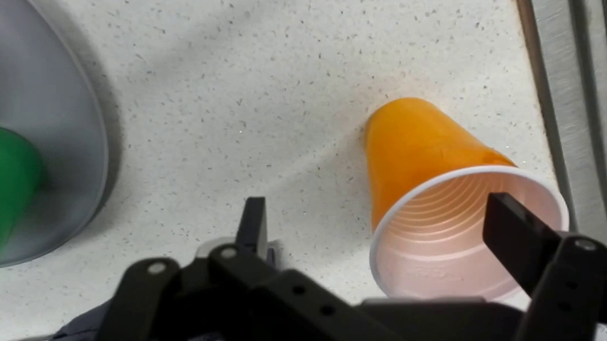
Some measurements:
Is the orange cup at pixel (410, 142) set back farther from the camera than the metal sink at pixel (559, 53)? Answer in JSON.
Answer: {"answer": false}
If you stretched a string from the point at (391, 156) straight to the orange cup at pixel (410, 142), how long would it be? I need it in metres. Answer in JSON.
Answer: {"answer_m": 0.012}
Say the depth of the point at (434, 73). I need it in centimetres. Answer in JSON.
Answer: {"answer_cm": 26.9}
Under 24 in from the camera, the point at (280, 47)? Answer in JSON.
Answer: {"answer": true}
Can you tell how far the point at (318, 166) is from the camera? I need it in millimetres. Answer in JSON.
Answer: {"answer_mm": 305}
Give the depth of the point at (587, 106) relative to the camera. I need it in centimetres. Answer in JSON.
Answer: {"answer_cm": 28.7}
